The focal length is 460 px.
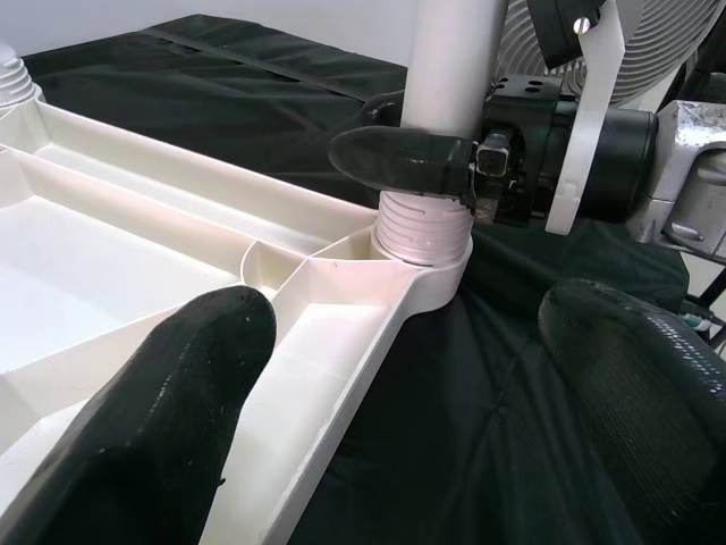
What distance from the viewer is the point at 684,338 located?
69 mm

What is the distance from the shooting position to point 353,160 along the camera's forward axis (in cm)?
19.1

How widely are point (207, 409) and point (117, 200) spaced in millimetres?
244

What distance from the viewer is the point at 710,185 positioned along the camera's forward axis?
0.155m

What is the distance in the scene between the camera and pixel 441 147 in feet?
0.577

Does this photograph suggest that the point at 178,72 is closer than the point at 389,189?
No

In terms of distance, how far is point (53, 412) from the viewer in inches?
7.15

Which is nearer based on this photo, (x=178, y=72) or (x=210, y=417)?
(x=210, y=417)

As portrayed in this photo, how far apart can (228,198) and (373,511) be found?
199mm

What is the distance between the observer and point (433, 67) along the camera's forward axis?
18.4cm

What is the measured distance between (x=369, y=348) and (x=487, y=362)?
7.1cm

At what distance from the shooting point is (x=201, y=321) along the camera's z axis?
0.252 feet

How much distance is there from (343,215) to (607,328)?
19.6cm

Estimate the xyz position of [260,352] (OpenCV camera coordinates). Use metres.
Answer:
(-0.021, 0.016, 0.091)

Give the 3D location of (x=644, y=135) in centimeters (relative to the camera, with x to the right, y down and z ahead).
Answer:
(10.0, -4.9, 16.4)

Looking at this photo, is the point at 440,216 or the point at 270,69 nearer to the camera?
the point at 440,216

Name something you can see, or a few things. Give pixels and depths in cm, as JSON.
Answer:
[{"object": "corner socket", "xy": [422, 234], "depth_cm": 22.1}]

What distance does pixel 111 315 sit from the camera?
0.752 ft
